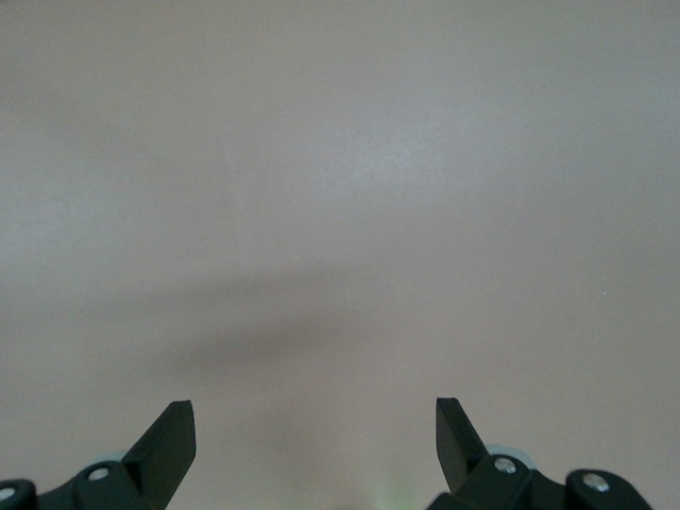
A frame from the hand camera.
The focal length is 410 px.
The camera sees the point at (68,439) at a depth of 69.8cm.
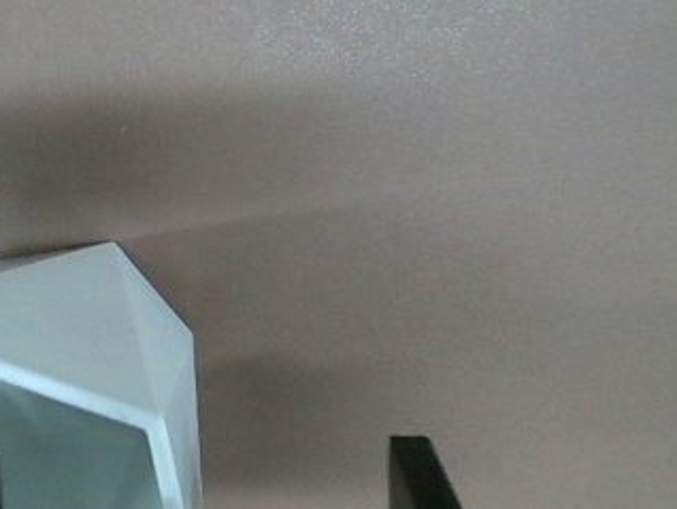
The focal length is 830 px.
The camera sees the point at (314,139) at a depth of 21.0cm.
